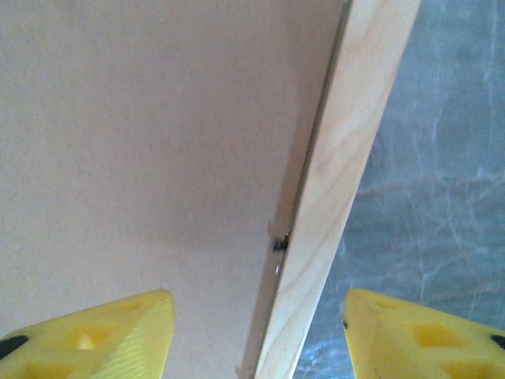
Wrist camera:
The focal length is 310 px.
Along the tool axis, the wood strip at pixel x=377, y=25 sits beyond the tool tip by 2.5 centimetres.
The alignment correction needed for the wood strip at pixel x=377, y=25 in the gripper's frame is 3.3 centimetres right and 7.5 centimetres up.
